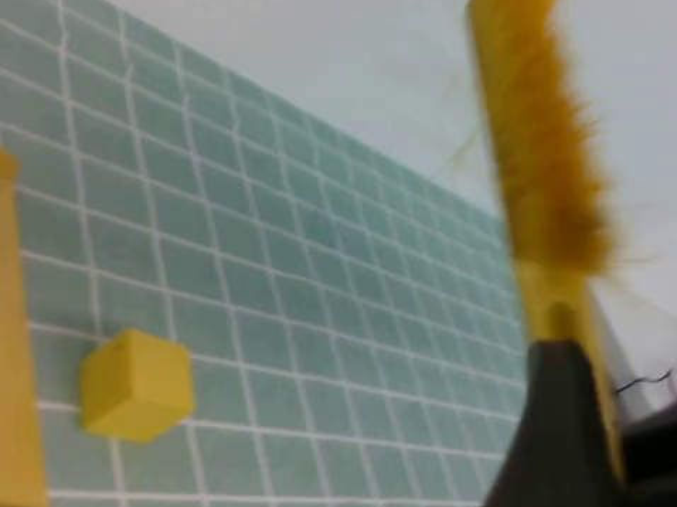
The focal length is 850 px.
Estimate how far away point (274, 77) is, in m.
0.756
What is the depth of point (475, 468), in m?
0.706
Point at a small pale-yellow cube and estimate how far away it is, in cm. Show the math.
Pixel: (136, 378)
Endpoints: (134, 330), (138, 440)
Span in pixels = √((138 - 134)² + (440 - 330)²) = 110 px
True span ≈ 5.6 cm
Depth = focal length · true span / span in pixels = 850 · 5.6 / 110 = 43.3 cm
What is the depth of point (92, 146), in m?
0.529
